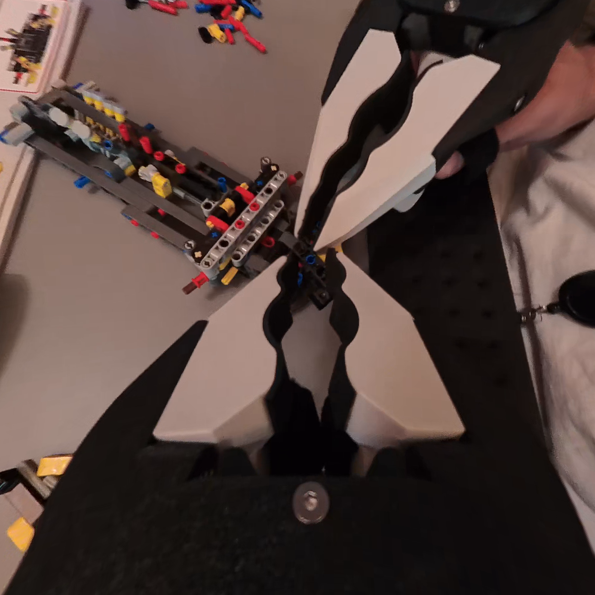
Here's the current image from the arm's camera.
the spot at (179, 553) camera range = 2 in
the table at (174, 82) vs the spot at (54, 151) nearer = the spot at (54, 151)
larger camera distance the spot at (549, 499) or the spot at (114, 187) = the spot at (114, 187)
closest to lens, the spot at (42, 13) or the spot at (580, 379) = the spot at (580, 379)
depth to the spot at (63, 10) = 10 in
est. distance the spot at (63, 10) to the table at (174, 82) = 4 in
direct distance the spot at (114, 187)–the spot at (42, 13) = 8 in
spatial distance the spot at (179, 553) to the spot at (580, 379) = 9 in
